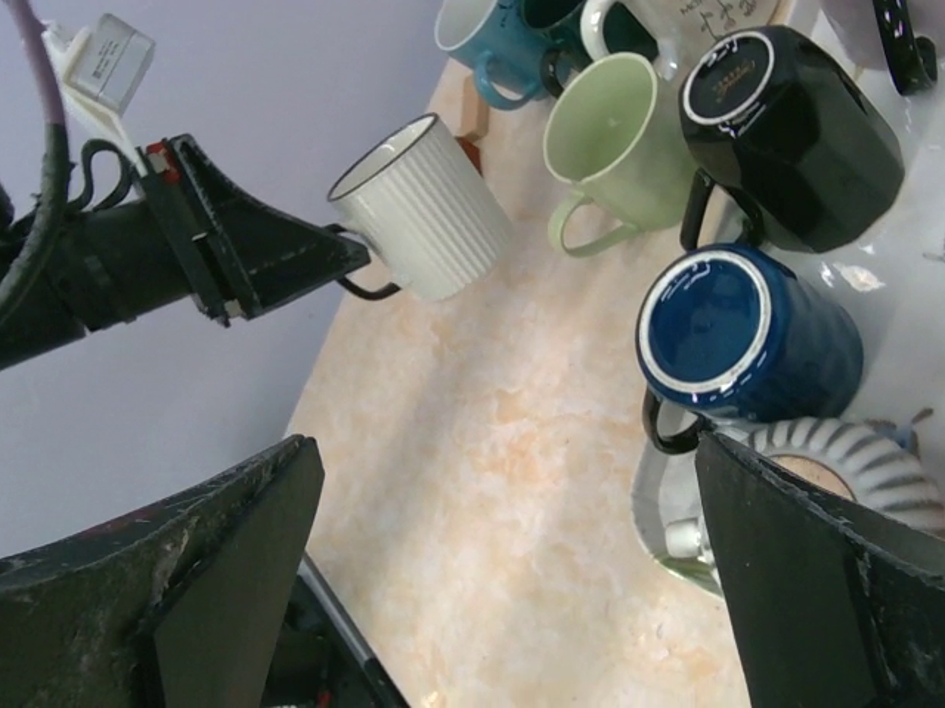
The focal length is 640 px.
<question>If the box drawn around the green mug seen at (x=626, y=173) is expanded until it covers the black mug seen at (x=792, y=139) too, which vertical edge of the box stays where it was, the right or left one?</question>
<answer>left</answer>
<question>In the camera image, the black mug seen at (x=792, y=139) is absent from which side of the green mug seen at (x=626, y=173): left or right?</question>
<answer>left</answer>
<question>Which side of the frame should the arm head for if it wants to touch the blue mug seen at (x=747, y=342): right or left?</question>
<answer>right</answer>
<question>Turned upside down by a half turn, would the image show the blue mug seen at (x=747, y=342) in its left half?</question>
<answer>yes</answer>
